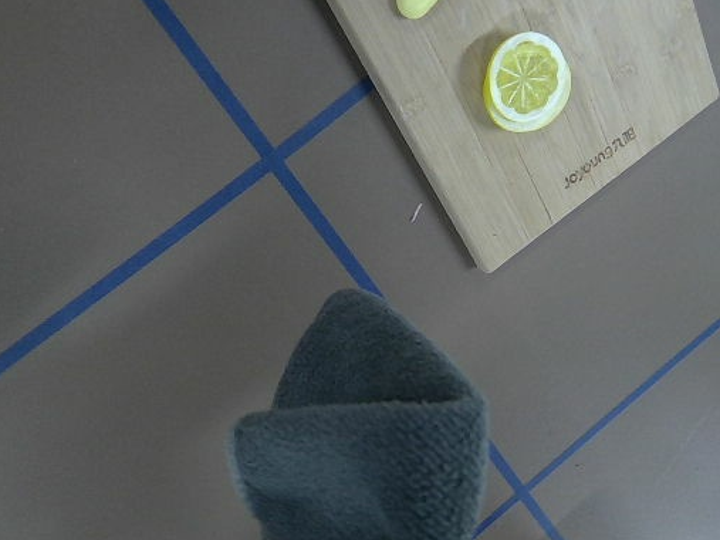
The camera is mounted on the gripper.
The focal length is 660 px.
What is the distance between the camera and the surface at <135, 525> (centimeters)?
The surface at <135, 525> has a depth from the camera of 48.3 cm.
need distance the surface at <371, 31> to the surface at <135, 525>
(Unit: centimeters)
The direct distance between the surface at <371, 31> and the surface at <135, 525> works out to 37.8 cm.
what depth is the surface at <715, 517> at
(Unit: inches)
Along the camera's viewing axis, the surface at <715, 517> is 29.1 in out.
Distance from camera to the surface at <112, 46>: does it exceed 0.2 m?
Yes
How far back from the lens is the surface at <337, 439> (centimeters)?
The surface at <337, 439> lies at roughly 13.5 cm from the camera.
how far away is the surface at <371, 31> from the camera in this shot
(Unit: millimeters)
The surface at <371, 31> lies at roughly 402 mm from the camera.
